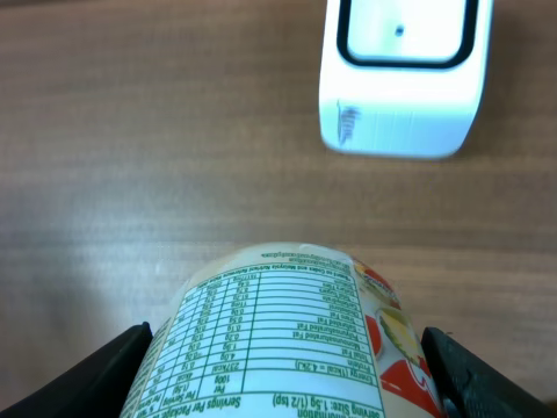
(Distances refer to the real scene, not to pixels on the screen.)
Input: what is distance between the spot at pixel (x=248, y=216) and the spot at pixel (x=268, y=43)
Output: about 147 mm
Input: Need depth of the spot at pixel (x=478, y=187) from the camera.
Output: about 241 mm
Input: Determine whether the spot at pixel (x=268, y=43) is positioned at a distance of less than 200 mm from the camera. Reply YES or NO.
Output: NO
Input: Find the depth of the spot at pixel (x=171, y=246).
Output: about 267 mm
Input: Which is closer to where the photo was taken from, the spot at pixel (x=326, y=76) or the spot at pixel (x=339, y=308)?
Output: the spot at pixel (x=339, y=308)
